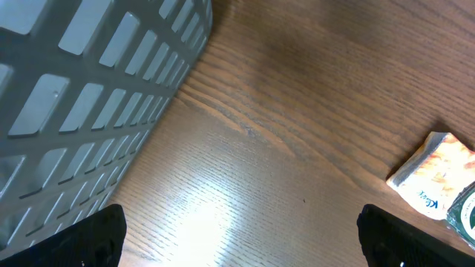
Operator: How far is it from the fingertips to the grey basket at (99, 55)? Use a full sentence.
Robot: Measured at the fingertips, my distance to the grey basket is 99 mm.
Operator: How far is it from the fingertips to the crinkled snack bag at (436, 174)? Use a full sentence.
Robot: Measured at the fingertips, my distance to the crinkled snack bag at (436, 174) is 237 mm.
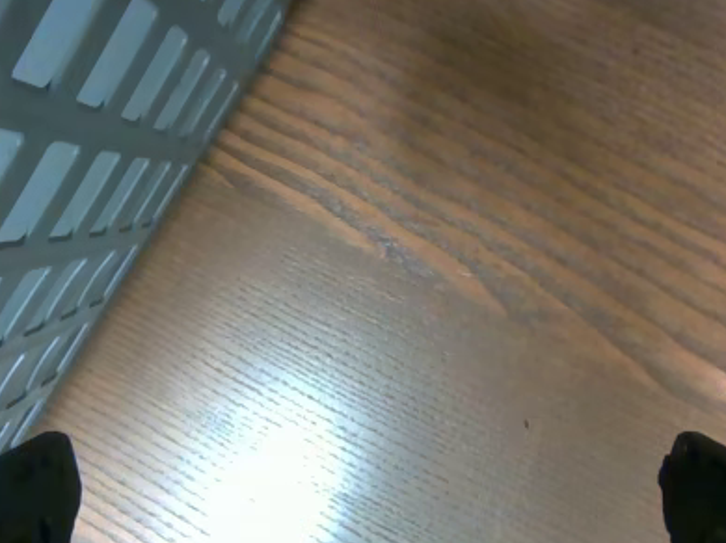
Operator: How far is it from the fingertips to the grey basket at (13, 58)? Use a full sentence.
Robot: Measured at the fingertips, my distance to the grey basket is 90 mm.
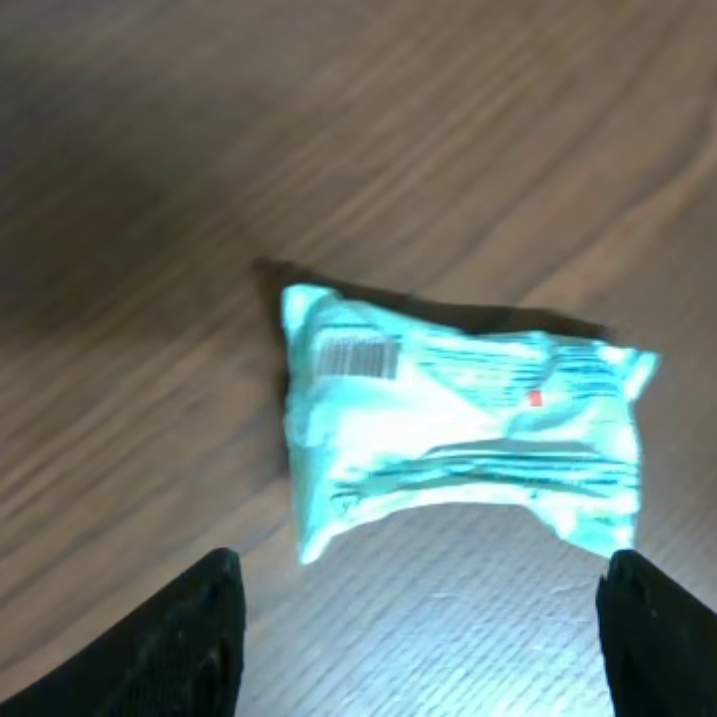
Operator: How far is it from the fingertips to the pale green packet? Use a full sentence.
Robot: Measured at the fingertips, my distance to the pale green packet is 96 mm.
